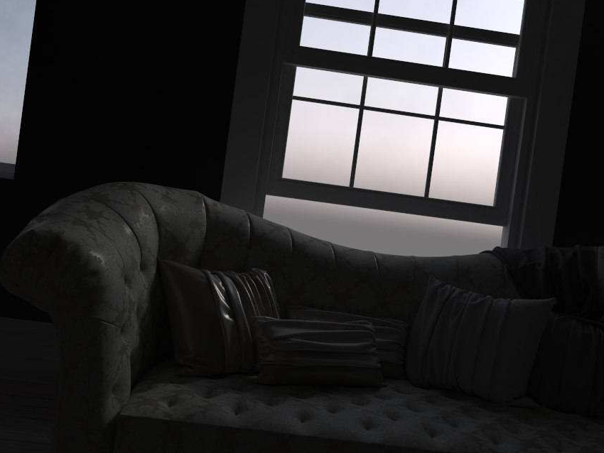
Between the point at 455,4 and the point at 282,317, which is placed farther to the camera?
the point at 455,4

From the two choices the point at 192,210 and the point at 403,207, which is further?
the point at 403,207

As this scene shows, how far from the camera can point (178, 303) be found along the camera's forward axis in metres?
2.39

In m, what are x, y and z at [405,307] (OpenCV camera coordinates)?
(0.47, 0.37, 2.86)

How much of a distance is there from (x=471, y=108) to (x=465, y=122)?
3.4 inches

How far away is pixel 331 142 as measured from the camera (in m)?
3.51

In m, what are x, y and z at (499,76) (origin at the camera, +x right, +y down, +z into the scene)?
(1.09, -0.83, 3.49)

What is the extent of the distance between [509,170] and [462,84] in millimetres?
551

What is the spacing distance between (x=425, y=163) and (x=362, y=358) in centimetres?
149

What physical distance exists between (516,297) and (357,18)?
1.71 m

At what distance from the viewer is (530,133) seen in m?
3.52

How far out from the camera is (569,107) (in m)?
3.49

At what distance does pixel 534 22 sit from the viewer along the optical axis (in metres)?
3.50

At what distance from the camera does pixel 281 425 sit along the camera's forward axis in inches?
75.9

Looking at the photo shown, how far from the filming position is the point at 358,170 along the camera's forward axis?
11.6ft

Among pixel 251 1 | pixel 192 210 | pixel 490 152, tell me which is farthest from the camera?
pixel 490 152

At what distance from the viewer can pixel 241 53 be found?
3.35 meters

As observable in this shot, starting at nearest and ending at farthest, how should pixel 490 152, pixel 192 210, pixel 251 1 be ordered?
pixel 192 210, pixel 251 1, pixel 490 152

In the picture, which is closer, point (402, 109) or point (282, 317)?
point (282, 317)

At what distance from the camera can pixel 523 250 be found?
119 inches

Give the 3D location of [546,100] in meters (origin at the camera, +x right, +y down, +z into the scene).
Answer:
(1.34, -0.69, 3.48)

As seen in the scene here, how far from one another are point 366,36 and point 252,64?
65 cm

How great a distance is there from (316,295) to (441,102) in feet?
4.70
